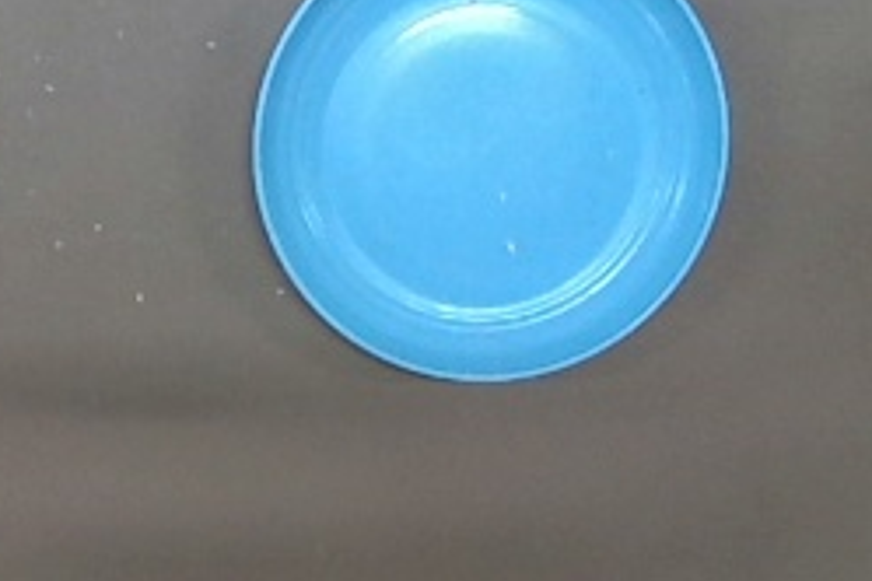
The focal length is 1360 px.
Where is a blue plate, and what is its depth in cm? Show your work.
Position in the image: (488, 145)
Endpoints: (257, 143), (726, 143)
Span in the image = 726 - 257 = 469 px
Physical span: about 19.8 cm
Depth = focal length * physical span / span in the image = 1360 * 19.8 / 469 = 57.4 cm
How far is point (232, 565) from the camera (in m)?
0.633
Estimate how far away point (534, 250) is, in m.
0.593
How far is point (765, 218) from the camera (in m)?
0.595
